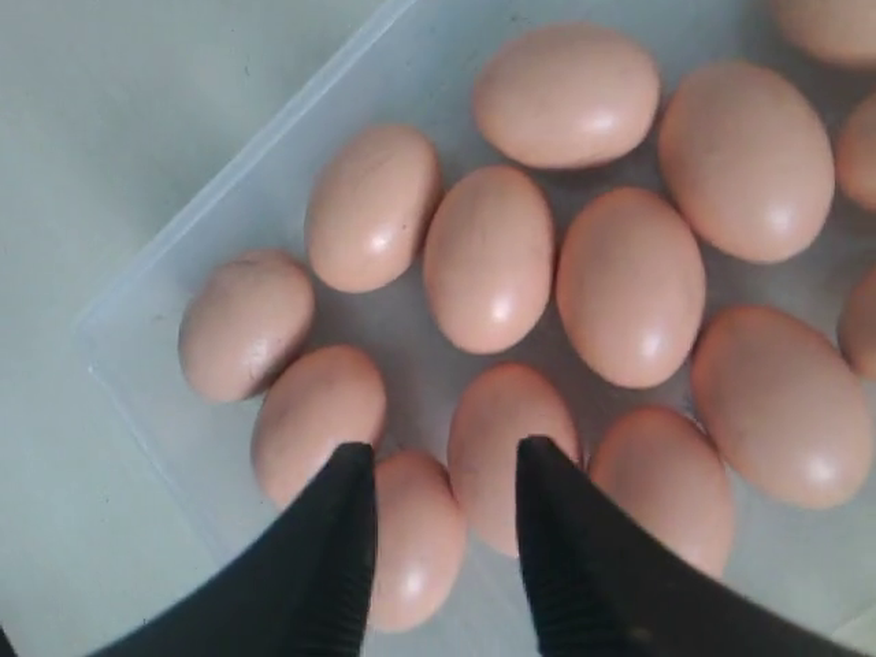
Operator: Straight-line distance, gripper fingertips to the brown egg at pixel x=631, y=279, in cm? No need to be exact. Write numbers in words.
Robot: Nine centimetres.
